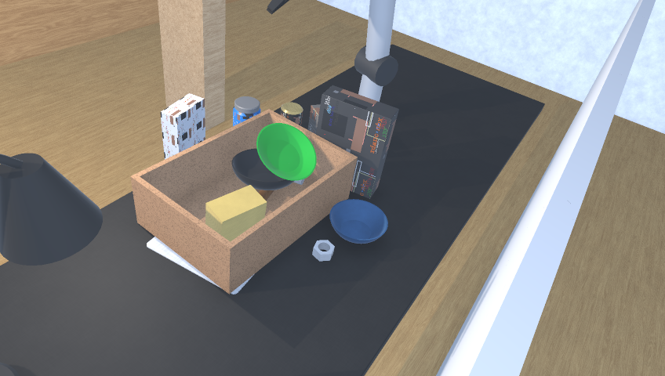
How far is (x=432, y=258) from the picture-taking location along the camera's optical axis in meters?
1.01

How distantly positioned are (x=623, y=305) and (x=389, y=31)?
158.7 cm

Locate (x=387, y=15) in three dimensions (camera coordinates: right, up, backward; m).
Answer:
(0.136, 0.430, -1.189)

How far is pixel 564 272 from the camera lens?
6.857 feet

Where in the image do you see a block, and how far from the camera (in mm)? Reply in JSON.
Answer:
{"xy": [235, 212], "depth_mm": 873}

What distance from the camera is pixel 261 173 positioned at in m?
1.09

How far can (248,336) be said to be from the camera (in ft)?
2.64

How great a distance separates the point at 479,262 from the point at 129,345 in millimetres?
1614

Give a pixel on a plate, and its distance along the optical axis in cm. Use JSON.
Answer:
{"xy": [286, 151], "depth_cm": 104.9}

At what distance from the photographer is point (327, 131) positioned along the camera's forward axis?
1076 millimetres

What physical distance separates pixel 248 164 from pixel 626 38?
754 millimetres

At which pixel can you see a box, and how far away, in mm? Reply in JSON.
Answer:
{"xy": [358, 133], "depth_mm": 1043}

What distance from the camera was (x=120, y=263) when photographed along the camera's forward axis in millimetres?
881

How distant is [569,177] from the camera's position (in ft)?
1.20

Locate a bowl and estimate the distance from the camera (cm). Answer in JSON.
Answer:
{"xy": [358, 221], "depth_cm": 106.0}

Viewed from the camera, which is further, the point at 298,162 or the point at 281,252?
the point at 298,162

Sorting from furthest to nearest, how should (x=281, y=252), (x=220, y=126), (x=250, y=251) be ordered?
(x=220, y=126) → (x=281, y=252) → (x=250, y=251)

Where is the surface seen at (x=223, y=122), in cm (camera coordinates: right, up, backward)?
(-59.3, 35.5, -259.0)

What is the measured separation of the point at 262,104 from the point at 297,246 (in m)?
1.95

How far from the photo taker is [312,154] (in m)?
1.06

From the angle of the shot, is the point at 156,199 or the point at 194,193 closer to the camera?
the point at 156,199
